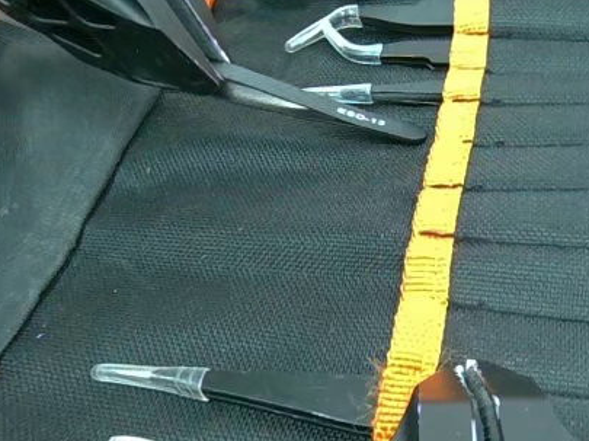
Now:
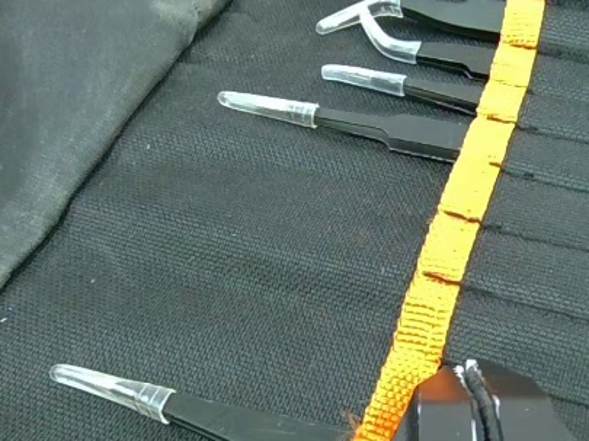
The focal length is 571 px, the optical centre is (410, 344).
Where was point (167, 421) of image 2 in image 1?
[207, 398]
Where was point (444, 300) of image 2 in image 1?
[442, 250]
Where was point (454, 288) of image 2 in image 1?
[449, 240]
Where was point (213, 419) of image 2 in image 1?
[251, 382]
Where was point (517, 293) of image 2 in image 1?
[506, 229]
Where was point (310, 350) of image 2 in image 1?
[328, 311]
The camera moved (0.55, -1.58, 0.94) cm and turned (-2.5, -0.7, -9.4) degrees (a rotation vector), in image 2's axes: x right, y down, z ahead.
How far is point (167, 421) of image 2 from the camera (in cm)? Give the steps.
In image 1: (207, 398)
Lens distortion: small
Without the rotation = (207, 398) rotated by (2.5, 0.7, 9.4) degrees = (211, 340)
Disparity in y = 340 - 421 = -81 px
Pixels from centre = 340 - 344 = -4 px
Depth = (focal length × move down - pixels from centre × move ahead) / disparity = (571 × (-1.58) - (-4) × 0.94) / (-81) = (-902.18 - (-3.76)) / (-81) = -898.42 / (-81) = 11.1 cm
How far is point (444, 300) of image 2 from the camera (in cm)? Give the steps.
In image 1: (442, 250)
Lens distortion: small
Without the rotation = (442, 250) rotated by (2.5, 0.7, 9.4) degrees = (466, 231)
Disparity in y = 231 - 300 = -69 px
Pixels from centre = 231 - 344 = -113 px
Depth = (focal length × move down - pixels from centre × move ahead) / disparity = (571 × (-1.58) - (-113) × 0.94) / (-69) = (-902.18 - (-106.22)) / (-69) = -795.96 / (-69) = 11.5 cm
